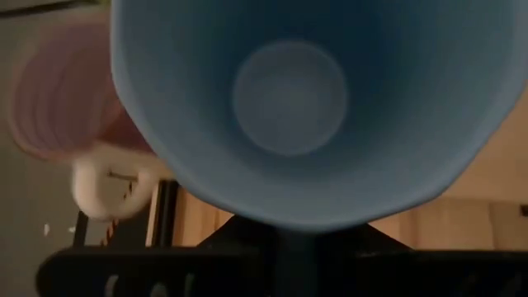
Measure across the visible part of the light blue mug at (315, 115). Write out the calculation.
Actual span ≈ 8.2 cm
Endpoints: (131, 115), (506, 115)
Span in the image = 506 − 131 = 375 px
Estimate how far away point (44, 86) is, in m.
0.153
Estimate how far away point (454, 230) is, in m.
0.293
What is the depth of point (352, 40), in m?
0.117
